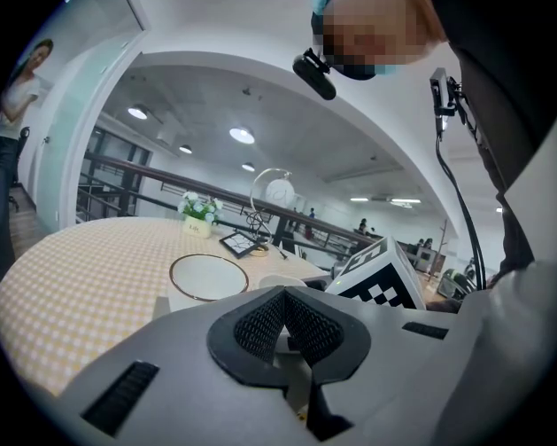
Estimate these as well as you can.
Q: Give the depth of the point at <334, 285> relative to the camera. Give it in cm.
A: 10.9 centimeters, roughly.
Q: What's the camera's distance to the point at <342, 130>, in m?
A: Roughly 2.415 meters from the viewpoint.
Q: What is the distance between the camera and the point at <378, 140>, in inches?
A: It's 45.4 inches away.
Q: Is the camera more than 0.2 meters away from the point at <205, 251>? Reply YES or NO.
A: YES
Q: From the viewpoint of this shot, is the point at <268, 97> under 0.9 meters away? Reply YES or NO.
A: NO
